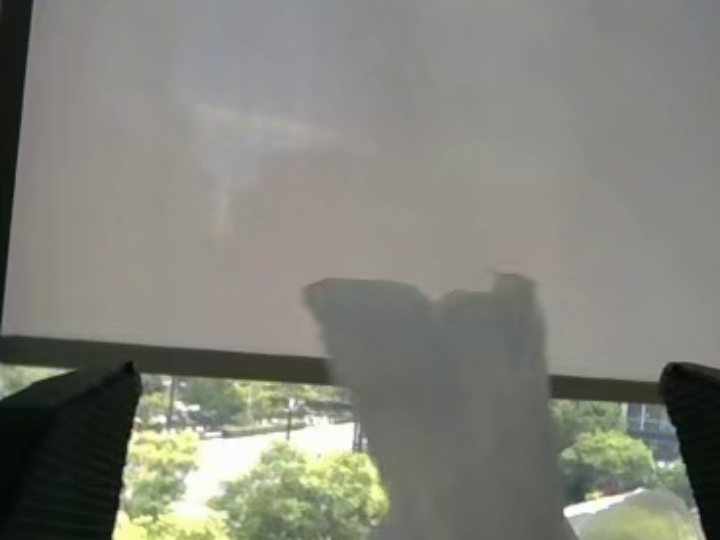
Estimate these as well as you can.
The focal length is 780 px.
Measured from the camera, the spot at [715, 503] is 9.2 cm away.
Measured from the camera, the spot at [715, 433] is 9.3 cm away.
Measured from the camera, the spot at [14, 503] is 6.3 cm away.
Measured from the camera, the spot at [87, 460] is 8.2 cm away.
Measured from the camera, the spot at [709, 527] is 9.4 cm away.
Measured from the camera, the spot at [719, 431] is 9.2 cm away.
